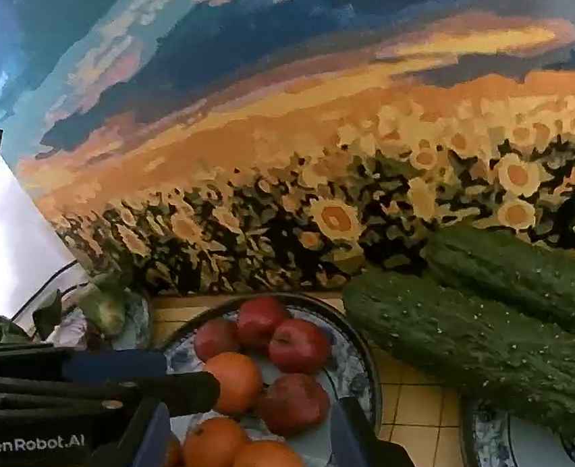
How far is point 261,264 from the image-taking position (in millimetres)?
283

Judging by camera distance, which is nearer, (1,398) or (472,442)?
(1,398)

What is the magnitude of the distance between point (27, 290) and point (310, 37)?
442mm

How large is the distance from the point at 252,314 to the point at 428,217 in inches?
4.38

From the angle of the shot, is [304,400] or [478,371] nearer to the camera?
[478,371]

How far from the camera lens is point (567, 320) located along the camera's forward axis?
135mm

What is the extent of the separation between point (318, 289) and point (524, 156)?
0.524ft

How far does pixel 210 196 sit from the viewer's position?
259 millimetres

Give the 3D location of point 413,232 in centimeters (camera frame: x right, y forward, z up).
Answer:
(6.9, 22.1, 0.2)

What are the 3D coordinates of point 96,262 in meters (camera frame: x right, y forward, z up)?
(-0.180, 0.362, -0.024)

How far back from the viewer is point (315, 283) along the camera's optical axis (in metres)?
0.275

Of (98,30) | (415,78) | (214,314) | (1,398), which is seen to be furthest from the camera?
(214,314)

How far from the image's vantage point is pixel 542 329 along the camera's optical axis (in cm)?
13.3

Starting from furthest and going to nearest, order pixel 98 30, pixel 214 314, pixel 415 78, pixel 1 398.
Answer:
1. pixel 214 314
2. pixel 98 30
3. pixel 415 78
4. pixel 1 398

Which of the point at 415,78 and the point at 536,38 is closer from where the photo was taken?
the point at 536,38

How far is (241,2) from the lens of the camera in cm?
17.2

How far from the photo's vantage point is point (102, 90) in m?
0.230

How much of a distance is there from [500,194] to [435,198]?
0.034 metres

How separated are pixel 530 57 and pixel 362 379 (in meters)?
0.170

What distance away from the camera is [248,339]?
9.02 inches

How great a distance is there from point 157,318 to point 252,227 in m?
0.130

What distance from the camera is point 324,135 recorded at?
0.205m

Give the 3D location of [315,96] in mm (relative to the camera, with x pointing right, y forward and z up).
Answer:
(14, 193, 67)
